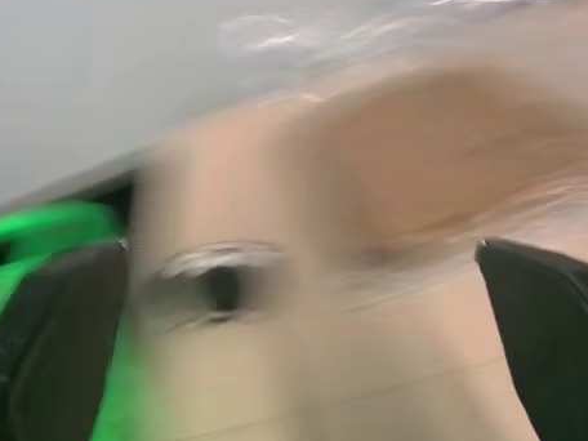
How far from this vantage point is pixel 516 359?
92mm

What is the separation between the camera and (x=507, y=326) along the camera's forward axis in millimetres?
96

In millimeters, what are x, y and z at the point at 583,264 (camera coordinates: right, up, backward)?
(45, -7, -82)

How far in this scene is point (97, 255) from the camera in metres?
0.082

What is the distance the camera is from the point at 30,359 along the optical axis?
5.8 cm

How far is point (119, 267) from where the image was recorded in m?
0.090

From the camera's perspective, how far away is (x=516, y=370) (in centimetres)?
9.3

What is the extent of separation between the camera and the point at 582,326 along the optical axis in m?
0.071

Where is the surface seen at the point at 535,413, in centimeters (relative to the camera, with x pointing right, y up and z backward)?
(4.0, -3.2, -8.5)

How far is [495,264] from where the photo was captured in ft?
0.326

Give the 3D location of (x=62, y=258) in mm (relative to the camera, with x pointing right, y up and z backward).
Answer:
(-36, -6, -76)

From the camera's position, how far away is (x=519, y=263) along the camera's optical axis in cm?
9.0
